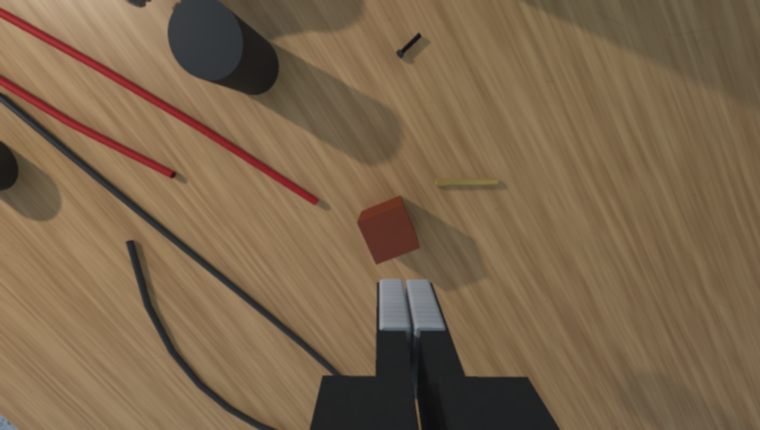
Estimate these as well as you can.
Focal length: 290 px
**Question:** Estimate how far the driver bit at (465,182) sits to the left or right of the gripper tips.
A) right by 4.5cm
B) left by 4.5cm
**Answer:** A

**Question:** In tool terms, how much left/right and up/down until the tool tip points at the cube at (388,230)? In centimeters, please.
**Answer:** left by 0.4cm, then up by 1.3cm

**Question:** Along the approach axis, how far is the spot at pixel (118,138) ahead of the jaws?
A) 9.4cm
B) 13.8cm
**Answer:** A

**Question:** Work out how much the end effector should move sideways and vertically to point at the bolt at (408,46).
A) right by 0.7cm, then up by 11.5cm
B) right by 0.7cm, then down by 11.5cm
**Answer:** A

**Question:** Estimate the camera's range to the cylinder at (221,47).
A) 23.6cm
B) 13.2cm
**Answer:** B

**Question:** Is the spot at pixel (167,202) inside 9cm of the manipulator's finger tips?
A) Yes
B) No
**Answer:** B

